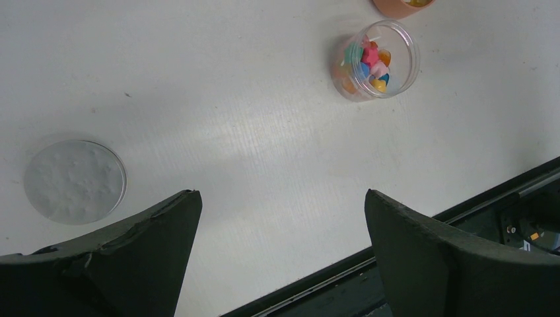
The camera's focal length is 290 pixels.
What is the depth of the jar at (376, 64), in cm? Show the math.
Actual size ≈ 10.2 cm
Endpoints: (339, 91), (413, 39)
Size in the image = √((413 − 339)² + (91 − 39)²) = 90 px
Depth = focal length × actual size / size in the image = 290 × 10.2 / 90 = 32.9 cm
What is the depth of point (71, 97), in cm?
27.9
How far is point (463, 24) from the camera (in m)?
0.420
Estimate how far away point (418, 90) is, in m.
0.405
